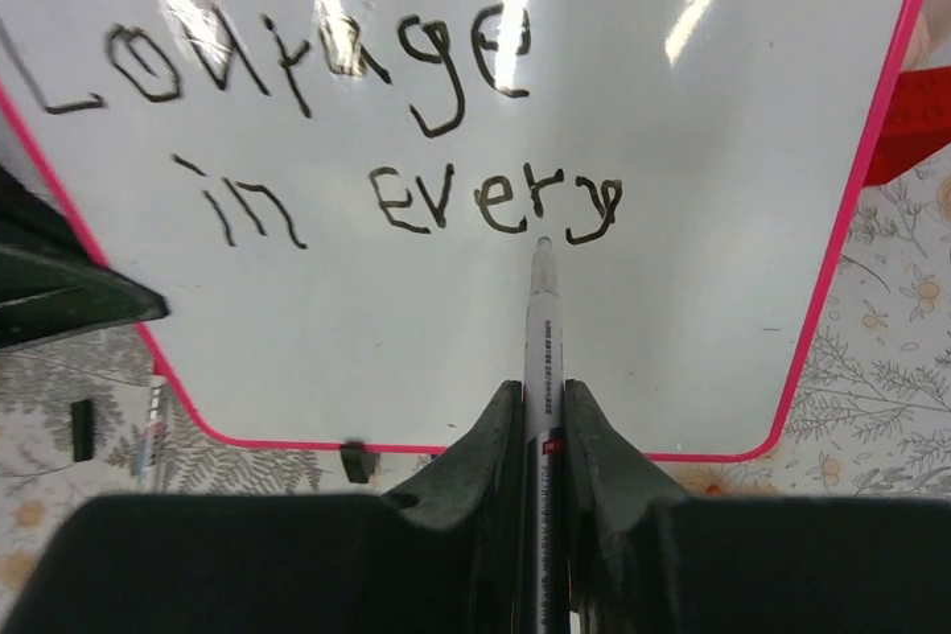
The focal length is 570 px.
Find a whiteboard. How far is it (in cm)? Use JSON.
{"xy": [317, 159], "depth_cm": 23.7}
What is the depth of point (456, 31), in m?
0.202
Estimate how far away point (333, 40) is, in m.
0.207
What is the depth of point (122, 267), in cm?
28.2
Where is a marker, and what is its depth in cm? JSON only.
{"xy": [543, 573], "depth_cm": 9.6}
